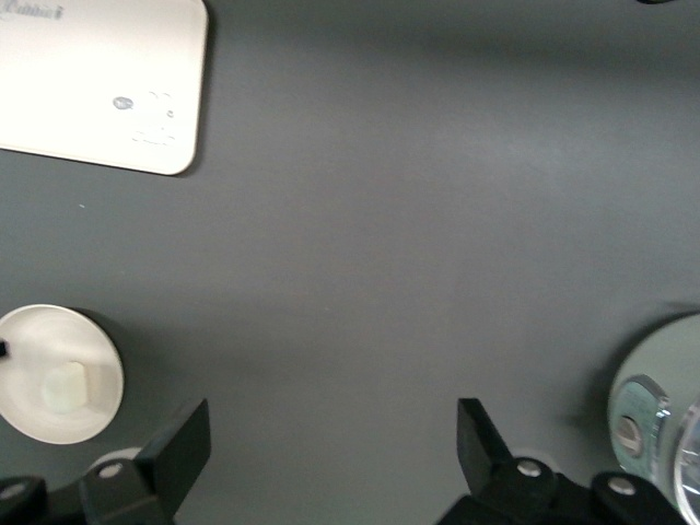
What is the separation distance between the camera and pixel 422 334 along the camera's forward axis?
0.543 m

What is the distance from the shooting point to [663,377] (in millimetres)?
432

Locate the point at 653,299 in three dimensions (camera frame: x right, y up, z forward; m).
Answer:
(0.365, -0.043, 0.509)

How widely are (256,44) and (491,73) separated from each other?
0.928 ft

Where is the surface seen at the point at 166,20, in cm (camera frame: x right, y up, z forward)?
(-22.7, 29.8, 51.2)

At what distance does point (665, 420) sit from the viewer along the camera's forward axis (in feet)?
1.342

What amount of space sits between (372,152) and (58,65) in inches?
16.37

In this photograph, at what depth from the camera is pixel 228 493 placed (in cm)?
60.3

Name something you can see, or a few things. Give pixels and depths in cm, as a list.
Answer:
- tray [100,77]: 53.1 cm
- plate [33,340]: 59.2 cm
- bun [61,387]: 59.7 cm

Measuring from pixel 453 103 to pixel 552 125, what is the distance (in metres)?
0.119

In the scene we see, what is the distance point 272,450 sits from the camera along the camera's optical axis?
58.7 cm

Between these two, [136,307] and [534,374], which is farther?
[136,307]

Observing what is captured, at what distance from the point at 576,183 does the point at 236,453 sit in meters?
0.569

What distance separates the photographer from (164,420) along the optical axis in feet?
1.956

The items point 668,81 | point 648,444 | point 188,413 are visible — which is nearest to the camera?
point 188,413

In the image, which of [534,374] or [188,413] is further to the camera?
[534,374]

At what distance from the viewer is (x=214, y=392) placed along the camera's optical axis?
582mm

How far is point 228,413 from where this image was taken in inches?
23.03
